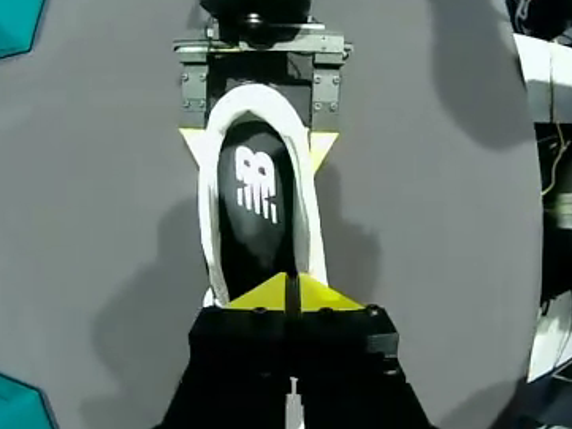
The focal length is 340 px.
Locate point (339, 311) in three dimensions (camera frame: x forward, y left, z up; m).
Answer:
(0.093, -0.015, -0.028)

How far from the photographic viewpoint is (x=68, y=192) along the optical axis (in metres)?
0.287

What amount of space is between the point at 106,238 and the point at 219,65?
19.7 centimetres

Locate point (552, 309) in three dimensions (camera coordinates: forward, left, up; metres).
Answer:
(0.563, -0.587, -0.251)

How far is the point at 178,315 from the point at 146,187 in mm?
124

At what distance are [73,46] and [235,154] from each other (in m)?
0.239

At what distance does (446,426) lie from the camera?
1.062 feet

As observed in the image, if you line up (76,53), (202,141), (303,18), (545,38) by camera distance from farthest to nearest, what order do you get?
1. (545,38)
2. (76,53)
3. (202,141)
4. (303,18)

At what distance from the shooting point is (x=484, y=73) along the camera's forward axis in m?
0.314

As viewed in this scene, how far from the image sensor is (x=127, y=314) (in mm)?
296

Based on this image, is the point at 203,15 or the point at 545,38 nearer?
the point at 203,15

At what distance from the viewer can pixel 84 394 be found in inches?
11.55

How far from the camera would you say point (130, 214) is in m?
0.293

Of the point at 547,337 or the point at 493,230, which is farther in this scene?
the point at 547,337

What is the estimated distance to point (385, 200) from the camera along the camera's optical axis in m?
0.310

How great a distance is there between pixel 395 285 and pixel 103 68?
0.366 metres

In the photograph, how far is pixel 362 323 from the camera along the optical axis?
86mm

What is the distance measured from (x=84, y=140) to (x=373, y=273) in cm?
31.1

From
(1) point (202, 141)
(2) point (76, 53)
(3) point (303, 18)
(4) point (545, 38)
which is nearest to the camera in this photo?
(3) point (303, 18)

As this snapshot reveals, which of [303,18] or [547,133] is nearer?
[303,18]

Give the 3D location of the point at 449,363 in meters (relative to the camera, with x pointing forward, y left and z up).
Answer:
(0.320, -0.176, -0.176)

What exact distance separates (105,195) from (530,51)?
0.845 metres

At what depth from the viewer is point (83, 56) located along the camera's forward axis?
28.3 cm
